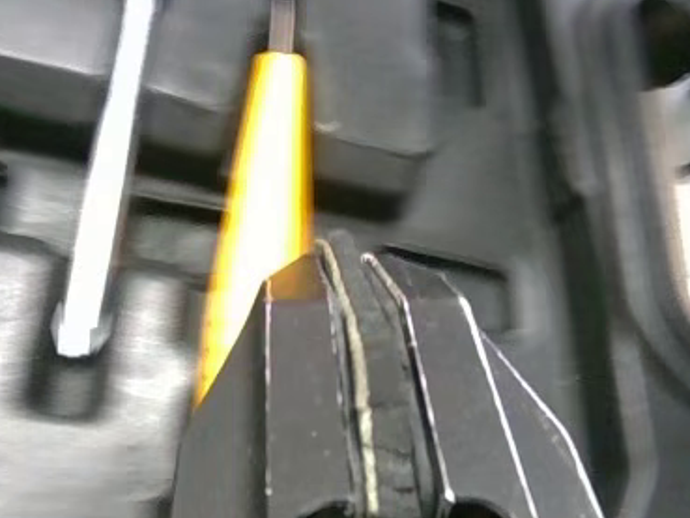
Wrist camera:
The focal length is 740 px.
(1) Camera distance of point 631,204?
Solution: 0.154 meters, roughly.
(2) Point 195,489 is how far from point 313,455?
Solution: Best guess: 0.010 meters.
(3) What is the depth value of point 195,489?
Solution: About 0.058 meters.
